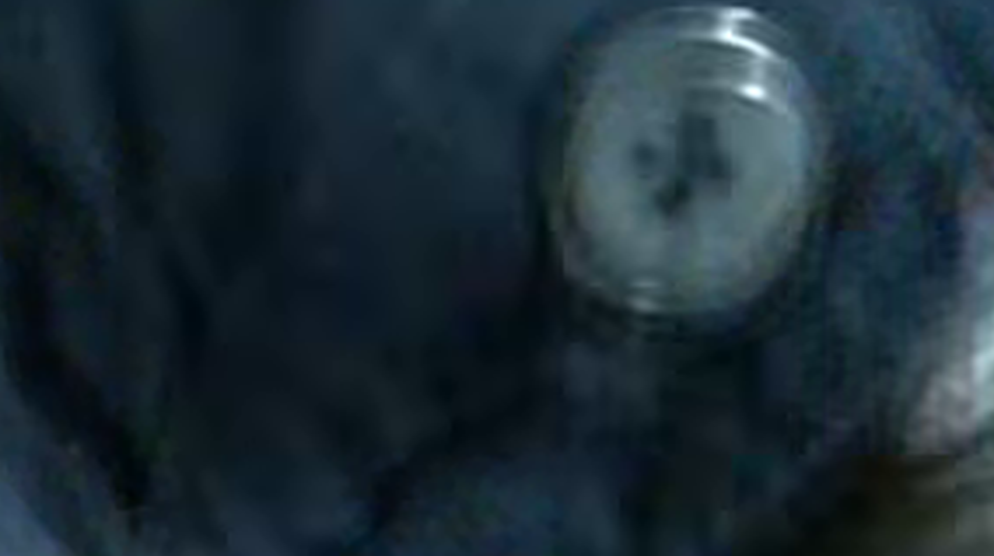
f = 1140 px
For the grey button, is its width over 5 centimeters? No.
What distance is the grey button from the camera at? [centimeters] The depth is 12.0 centimeters.
